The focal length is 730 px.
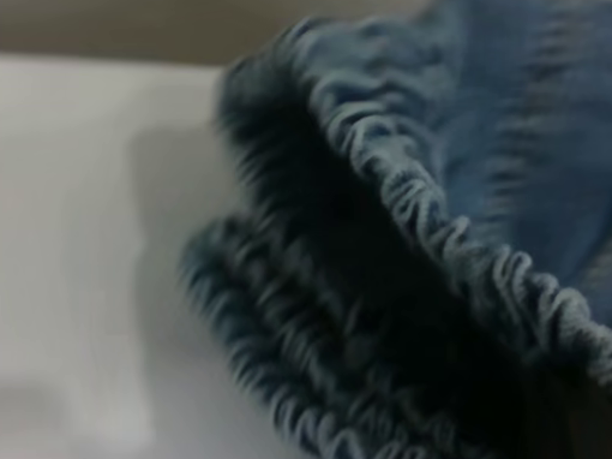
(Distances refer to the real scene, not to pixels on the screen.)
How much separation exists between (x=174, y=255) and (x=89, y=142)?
0.035m

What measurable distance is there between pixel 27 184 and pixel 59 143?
1.4cm

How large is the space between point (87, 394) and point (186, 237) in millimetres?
48

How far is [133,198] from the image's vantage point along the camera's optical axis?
0.621 ft

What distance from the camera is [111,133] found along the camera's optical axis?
0.632 ft

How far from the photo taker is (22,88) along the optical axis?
0.185 m

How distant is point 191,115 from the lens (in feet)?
0.681

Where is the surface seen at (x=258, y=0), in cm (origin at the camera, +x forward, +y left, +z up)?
(24.9, 1.6, 7.6)

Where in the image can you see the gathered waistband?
(430, 234)

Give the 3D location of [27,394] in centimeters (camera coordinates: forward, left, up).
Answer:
(16.1, 6.1, -3.6)

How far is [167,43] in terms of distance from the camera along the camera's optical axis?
0.229 meters

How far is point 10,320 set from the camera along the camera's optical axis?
0.164 m

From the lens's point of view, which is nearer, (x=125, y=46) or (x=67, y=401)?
(x=67, y=401)

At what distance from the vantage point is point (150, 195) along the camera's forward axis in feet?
0.630

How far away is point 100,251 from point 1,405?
42 millimetres

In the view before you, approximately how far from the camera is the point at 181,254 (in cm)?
19.1
